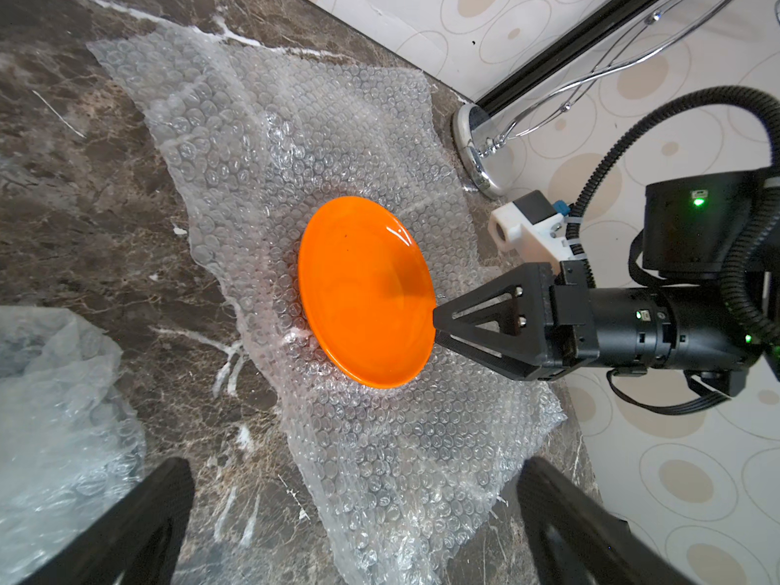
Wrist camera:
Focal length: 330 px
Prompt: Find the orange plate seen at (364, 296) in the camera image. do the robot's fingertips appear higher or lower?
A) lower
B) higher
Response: A) lower

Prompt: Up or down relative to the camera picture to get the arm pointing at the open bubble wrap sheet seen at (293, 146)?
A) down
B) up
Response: B) up

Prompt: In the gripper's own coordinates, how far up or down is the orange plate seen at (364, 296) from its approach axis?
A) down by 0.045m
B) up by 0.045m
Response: A) down by 0.045m

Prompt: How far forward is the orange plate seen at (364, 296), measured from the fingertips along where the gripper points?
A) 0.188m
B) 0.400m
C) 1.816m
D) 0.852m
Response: A) 0.188m

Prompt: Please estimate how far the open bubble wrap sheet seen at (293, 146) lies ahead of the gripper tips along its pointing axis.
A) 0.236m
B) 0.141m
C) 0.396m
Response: A) 0.236m

